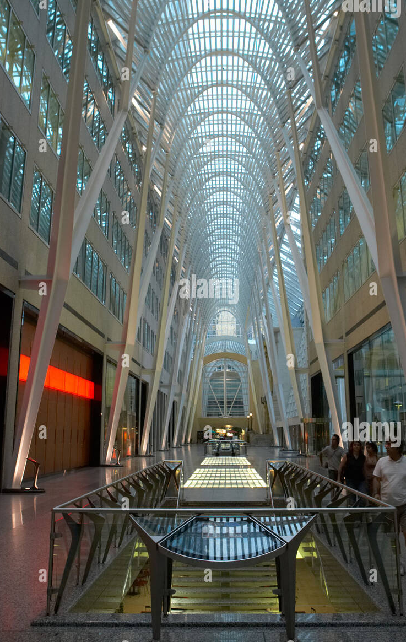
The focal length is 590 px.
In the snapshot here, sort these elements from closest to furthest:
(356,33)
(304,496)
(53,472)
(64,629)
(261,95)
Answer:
1. (64,629)
2. (304,496)
3. (356,33)
4. (53,472)
5. (261,95)

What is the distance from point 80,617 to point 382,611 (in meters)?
2.61

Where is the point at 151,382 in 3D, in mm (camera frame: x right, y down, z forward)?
(-2965, 3538, 34099)

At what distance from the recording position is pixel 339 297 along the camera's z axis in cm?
3051

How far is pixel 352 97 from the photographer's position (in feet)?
81.3

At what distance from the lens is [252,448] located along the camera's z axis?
55.4 metres

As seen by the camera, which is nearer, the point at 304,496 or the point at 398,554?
the point at 398,554

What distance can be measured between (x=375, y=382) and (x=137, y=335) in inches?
742

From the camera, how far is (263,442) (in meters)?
60.7

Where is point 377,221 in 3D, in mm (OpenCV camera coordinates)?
(4078, -2336, 13703)

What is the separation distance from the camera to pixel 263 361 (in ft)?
171

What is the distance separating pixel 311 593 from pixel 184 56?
33.0 m

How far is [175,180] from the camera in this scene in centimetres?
4289

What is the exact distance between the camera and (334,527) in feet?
17.9

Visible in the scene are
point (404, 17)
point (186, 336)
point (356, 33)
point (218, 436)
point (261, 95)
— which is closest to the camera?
point (356, 33)

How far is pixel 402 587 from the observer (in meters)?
5.94

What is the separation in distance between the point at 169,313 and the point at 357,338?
16.9 metres

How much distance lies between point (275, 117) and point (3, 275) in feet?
88.7

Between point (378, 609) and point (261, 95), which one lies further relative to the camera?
point (261, 95)

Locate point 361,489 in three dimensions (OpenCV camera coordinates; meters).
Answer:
(2.49, 2.64, 9.21)

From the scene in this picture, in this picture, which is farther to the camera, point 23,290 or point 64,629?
point 23,290

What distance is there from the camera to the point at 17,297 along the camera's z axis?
15246mm

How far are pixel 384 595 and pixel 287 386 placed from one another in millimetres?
71261
